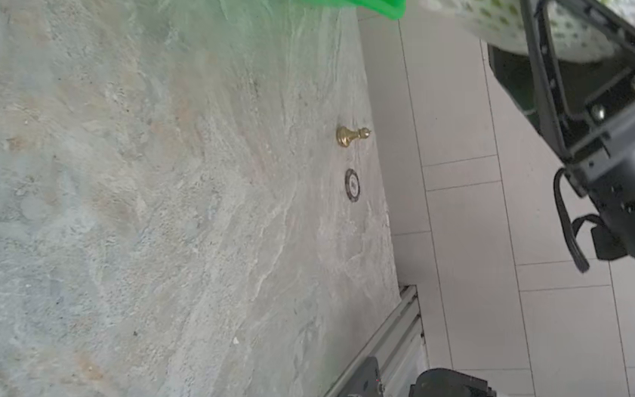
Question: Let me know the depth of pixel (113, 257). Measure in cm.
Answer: It's about 32.5cm away.

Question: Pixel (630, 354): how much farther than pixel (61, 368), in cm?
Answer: Looks like 39.1cm.

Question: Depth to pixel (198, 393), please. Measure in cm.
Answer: Pixel (198, 393) sits about 37.9cm away.

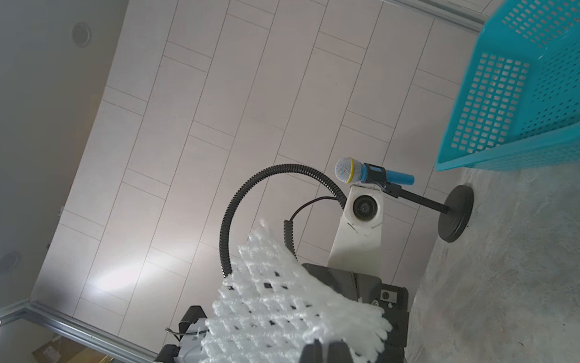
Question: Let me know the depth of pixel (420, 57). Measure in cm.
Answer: It's about 73.0cm away.

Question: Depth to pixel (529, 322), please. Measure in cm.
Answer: Pixel (529, 322) sits about 32.3cm away.

